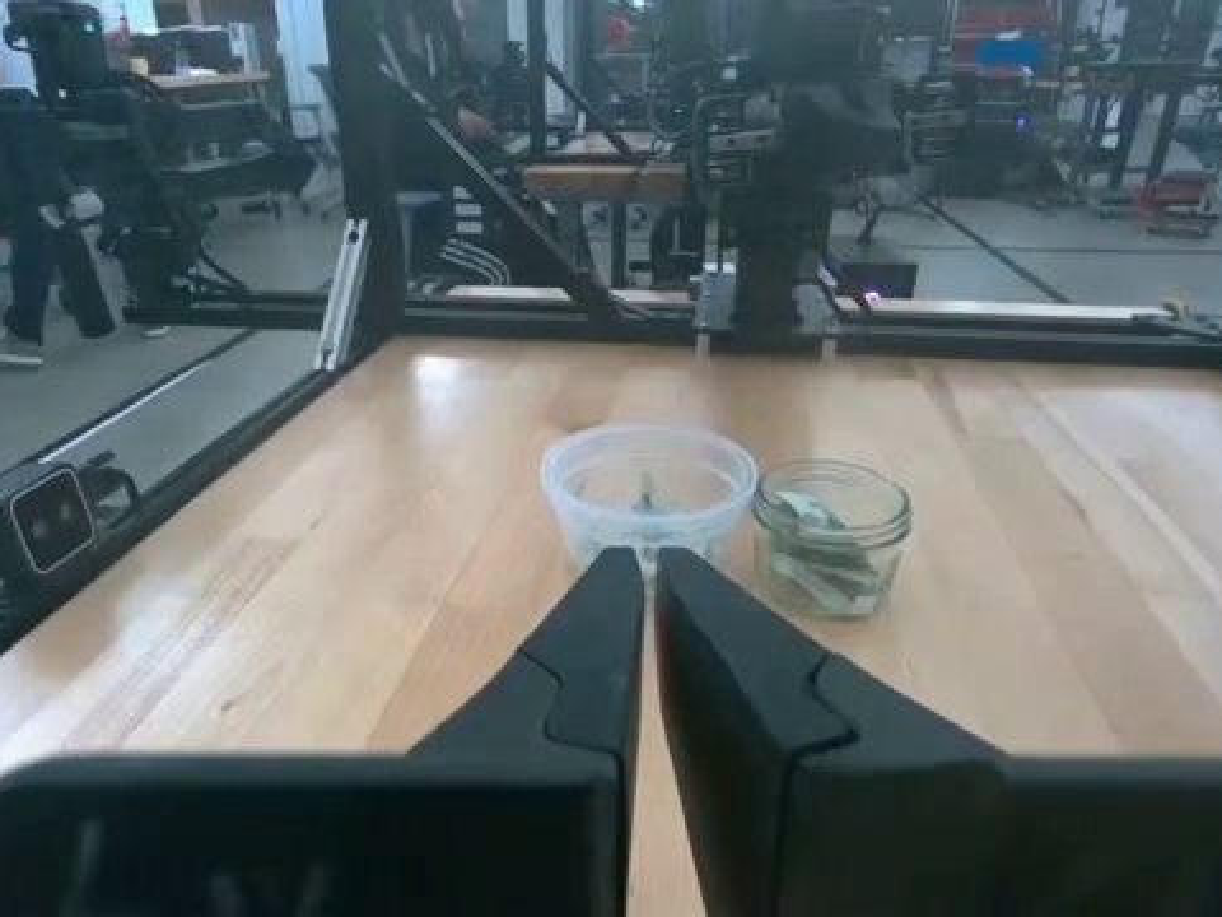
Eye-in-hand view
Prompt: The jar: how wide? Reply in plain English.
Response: The jar is roughly 0.064 meters across.

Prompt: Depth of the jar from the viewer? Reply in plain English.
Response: Measured from the camera, the jar is 0.393 meters away.

